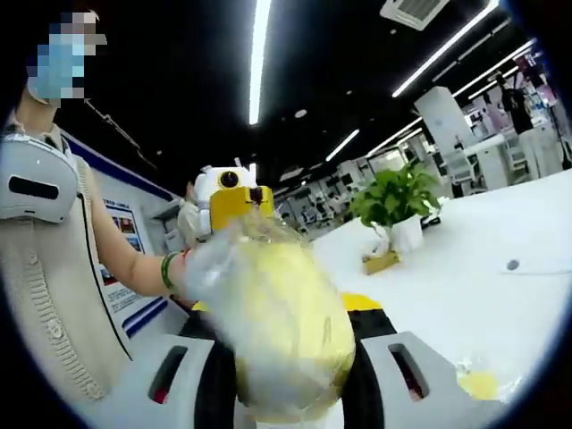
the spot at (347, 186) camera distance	5315 millimeters
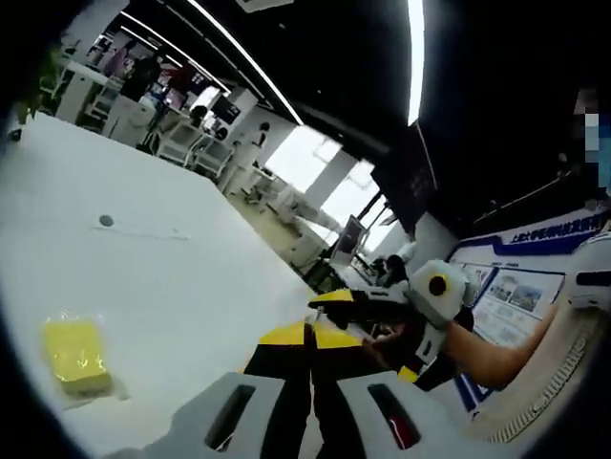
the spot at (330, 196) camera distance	5028 millimeters
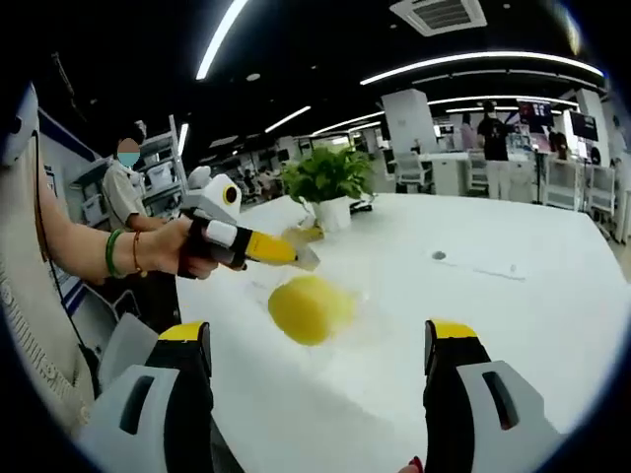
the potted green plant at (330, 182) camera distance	735 millimeters
